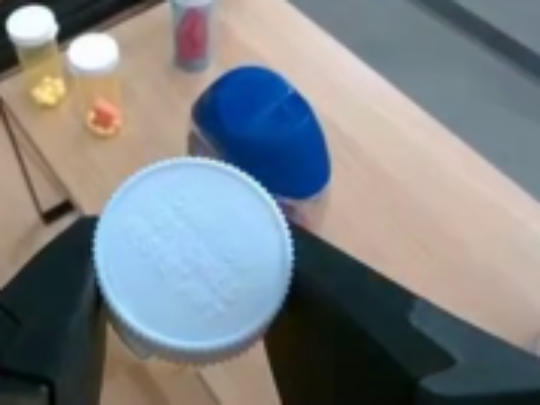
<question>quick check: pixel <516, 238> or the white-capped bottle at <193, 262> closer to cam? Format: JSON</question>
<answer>{"value": "white-capped bottle at <193, 262>"}</answer>
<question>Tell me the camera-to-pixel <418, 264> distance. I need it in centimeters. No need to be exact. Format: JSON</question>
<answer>{"value_cm": 35}</answer>
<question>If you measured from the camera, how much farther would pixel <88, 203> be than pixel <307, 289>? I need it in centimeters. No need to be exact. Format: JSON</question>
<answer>{"value_cm": 26}</answer>
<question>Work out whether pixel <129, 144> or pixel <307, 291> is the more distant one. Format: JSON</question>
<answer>{"value": "pixel <129, 144>"}</answer>
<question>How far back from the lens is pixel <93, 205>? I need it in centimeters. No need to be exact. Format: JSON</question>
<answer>{"value_cm": 35}</answer>
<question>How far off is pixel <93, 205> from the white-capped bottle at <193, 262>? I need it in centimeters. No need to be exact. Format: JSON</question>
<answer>{"value_cm": 28}</answer>
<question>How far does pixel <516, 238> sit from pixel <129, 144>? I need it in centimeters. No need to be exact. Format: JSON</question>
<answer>{"value_cm": 21}</answer>
